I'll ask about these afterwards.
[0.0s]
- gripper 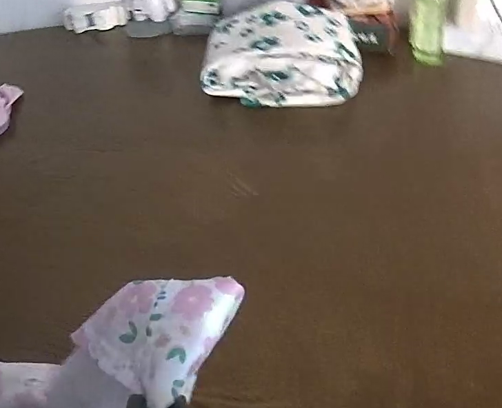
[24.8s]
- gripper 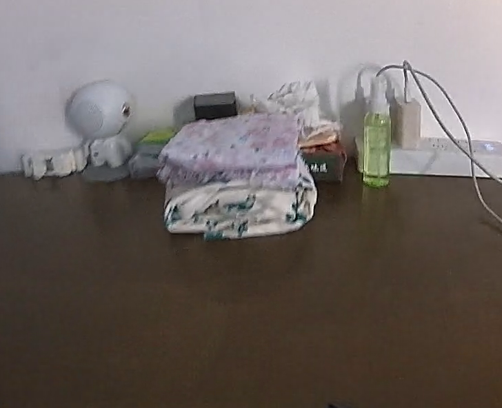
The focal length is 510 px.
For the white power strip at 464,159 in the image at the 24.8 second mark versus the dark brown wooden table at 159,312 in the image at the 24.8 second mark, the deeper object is the white power strip.
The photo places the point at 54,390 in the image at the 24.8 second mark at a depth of 323 millimeters.
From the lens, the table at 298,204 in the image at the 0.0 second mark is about 394 millimeters away.
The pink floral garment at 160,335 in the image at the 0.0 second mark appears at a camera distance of 140 millimeters.
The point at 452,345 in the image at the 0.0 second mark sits 293 millimeters from the camera.
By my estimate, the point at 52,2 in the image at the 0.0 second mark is 747 millimeters from the camera.
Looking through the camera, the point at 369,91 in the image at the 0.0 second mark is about 518 millimeters away.
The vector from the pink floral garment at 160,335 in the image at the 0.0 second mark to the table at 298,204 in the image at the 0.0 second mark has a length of 264 millimeters.
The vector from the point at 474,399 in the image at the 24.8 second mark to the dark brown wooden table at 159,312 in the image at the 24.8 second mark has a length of 250 millimeters.
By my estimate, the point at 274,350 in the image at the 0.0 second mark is 298 millimeters from the camera.
